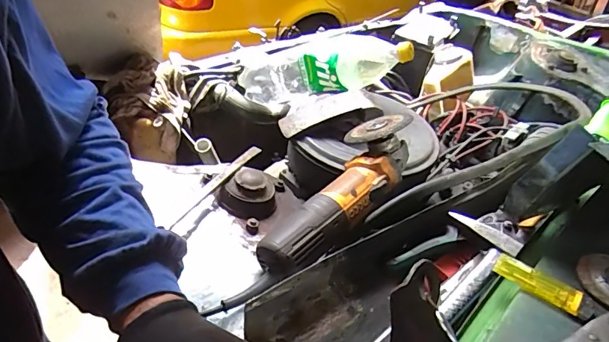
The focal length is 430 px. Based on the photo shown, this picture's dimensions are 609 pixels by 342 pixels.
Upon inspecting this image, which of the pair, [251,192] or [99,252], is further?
[251,192]

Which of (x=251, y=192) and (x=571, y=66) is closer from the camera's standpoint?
(x=251, y=192)

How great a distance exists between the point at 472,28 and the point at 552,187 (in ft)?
3.556

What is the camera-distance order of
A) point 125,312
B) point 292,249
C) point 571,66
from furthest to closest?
point 571,66 → point 292,249 → point 125,312

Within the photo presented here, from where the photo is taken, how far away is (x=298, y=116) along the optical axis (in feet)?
2.220

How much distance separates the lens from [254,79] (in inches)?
33.98

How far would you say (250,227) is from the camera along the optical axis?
1.686 feet

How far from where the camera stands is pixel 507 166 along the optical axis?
2.014 feet

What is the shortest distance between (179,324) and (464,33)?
1.306 metres

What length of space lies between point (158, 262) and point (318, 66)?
1.700 feet

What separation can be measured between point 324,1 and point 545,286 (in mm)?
2613

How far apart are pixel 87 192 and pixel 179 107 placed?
0.503 meters

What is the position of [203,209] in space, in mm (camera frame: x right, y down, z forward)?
(-123, 47, 520)

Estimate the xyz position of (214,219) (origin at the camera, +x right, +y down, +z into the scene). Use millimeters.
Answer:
(-108, 59, 513)

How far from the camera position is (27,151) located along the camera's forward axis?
29.8cm

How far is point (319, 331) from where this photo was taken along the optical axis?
439mm

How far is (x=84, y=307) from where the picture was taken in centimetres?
34.4

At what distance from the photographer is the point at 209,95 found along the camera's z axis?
85.8 cm

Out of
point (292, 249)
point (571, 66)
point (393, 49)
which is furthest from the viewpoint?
point (571, 66)

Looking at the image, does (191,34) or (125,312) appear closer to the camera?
(125,312)

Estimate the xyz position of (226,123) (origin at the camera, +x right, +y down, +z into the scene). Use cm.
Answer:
(-16.0, -9.6, 87.9)

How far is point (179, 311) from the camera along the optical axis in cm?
30.0

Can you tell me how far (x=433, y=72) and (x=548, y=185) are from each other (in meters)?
0.863
